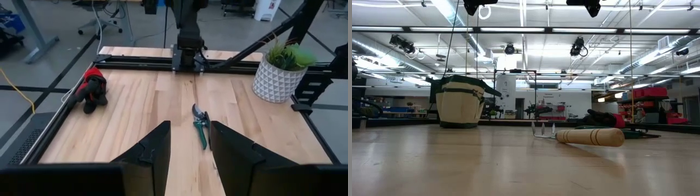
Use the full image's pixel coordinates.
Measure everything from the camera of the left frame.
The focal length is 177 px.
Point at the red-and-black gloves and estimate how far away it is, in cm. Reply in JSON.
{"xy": [93, 89], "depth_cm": 53.5}
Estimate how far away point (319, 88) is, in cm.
71.8
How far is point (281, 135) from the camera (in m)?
0.493
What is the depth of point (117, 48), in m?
0.816
